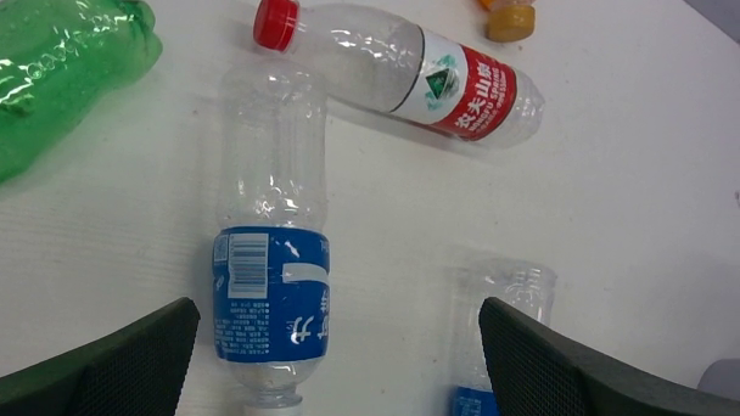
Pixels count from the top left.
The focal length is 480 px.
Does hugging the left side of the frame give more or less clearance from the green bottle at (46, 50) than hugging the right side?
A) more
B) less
B)
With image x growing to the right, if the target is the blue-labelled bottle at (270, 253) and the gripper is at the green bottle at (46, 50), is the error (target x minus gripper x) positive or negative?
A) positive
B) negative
A)
